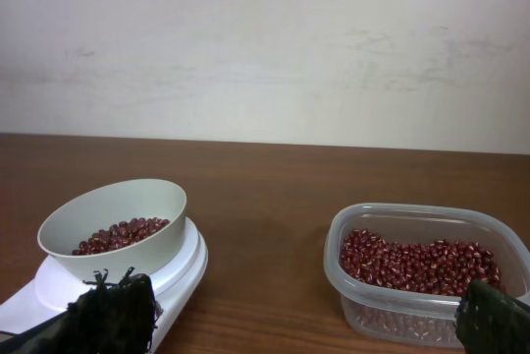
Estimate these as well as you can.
Q: Alignment to the scale at pixel 37,303, two components please: lateral and vertical. Measure in m. Number only. Use signs: + is left and down.
A: (0.240, 0.144)
Q: left/right distance from the fingertips to the bowl at pixel 138,198
Measure in m. Number only. Positive means left.
A: 0.187
Q: Report the distance the bowl at pixel 138,198 lies ahead of the fingertips along the gripper's heading. Measure in m. Number only.
A: 0.228
